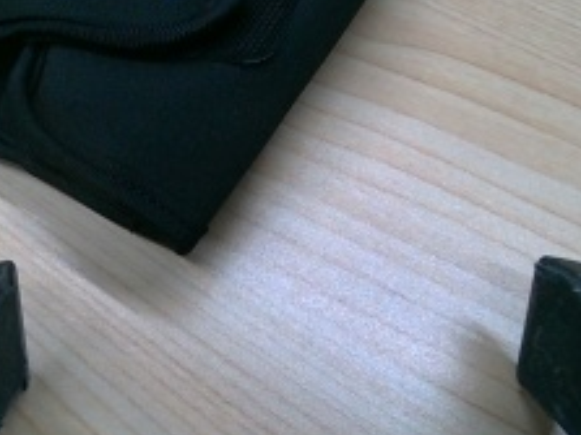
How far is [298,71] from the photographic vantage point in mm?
112

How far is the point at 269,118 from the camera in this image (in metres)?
0.107

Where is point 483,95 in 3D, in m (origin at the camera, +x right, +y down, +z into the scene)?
(0.044, -0.028, 0.138)

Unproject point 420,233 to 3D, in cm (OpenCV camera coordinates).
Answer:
(2.6, 0.3, 11.7)

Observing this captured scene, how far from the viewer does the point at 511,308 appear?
0.111m

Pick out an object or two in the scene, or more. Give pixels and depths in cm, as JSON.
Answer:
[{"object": "black glove", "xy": [126, 76], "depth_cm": 10.4}]

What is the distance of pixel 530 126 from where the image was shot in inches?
5.30

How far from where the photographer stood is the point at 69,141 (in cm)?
9.9

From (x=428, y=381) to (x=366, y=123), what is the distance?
0.190ft

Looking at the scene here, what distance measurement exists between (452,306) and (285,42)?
0.059 metres

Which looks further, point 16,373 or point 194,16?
point 194,16

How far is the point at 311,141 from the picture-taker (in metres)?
0.126

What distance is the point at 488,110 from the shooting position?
13.6 cm

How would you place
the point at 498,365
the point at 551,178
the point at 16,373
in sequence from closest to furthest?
1. the point at 16,373
2. the point at 498,365
3. the point at 551,178

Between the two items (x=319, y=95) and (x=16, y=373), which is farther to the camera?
(x=319, y=95)

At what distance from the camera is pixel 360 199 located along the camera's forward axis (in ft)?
0.394

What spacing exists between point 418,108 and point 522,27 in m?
0.040

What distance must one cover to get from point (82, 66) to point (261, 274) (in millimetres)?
53
